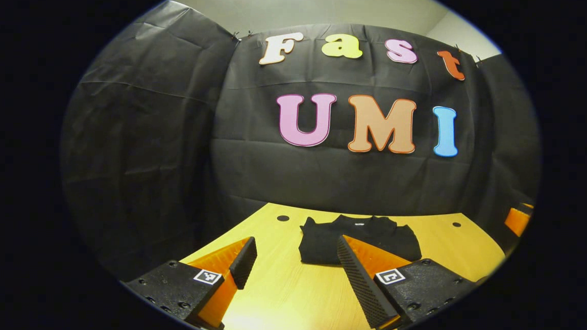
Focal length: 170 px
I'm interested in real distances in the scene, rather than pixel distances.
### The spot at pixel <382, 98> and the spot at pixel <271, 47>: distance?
77.8 centimetres

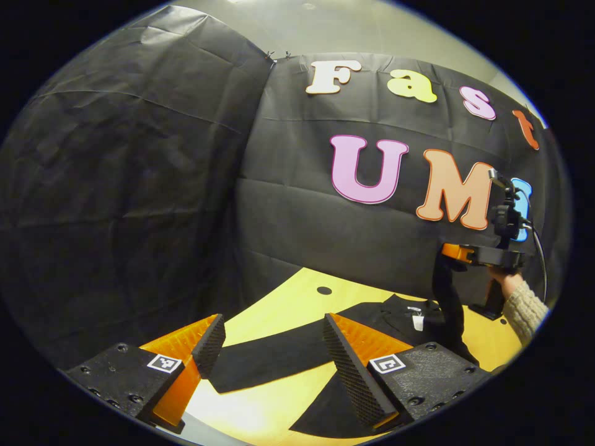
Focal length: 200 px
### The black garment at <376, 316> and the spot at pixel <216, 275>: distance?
68.0 centimetres

